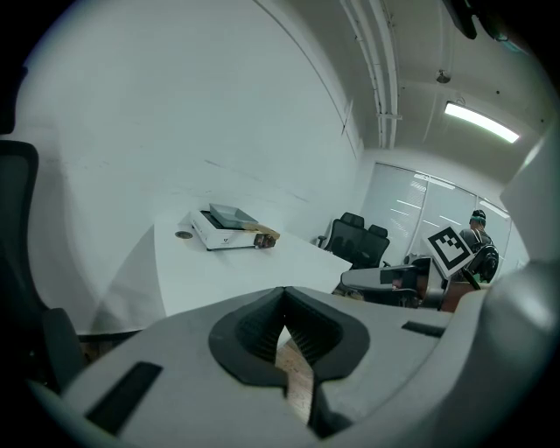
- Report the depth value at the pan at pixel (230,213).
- about 67.9 centimetres
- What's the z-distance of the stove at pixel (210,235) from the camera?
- about 40.2 centimetres
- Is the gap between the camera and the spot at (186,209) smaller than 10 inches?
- no
